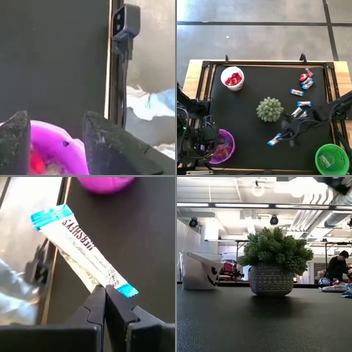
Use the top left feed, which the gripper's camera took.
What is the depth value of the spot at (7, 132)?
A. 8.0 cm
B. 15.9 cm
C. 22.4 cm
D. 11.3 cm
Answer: A.
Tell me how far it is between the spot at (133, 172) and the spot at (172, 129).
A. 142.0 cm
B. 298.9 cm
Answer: A.
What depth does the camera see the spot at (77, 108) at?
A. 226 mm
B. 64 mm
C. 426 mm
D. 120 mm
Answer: C.
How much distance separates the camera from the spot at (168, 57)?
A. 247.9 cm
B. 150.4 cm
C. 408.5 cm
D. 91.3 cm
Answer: B.
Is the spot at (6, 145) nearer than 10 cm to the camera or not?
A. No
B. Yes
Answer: B.
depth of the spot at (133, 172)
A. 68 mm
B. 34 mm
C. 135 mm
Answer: A.
